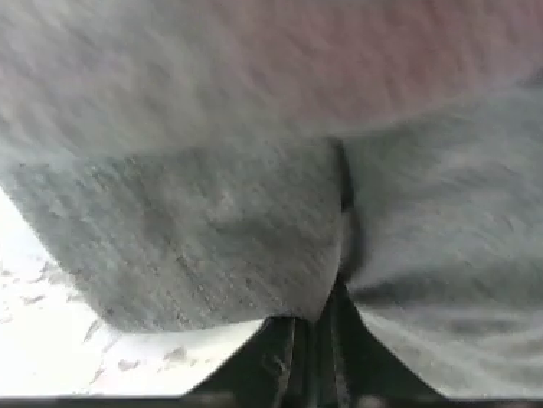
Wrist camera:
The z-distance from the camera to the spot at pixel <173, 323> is 12.4 cm.
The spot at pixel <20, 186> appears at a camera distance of 10.2 cm.
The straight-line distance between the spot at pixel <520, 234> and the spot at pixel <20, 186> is 10.0 cm.
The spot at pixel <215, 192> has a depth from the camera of 10.8 cm.
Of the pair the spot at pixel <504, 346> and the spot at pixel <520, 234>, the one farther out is the spot at pixel <504, 346>.
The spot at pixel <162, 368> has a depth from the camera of 14.4 cm.
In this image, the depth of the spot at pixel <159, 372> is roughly 14.4 cm.
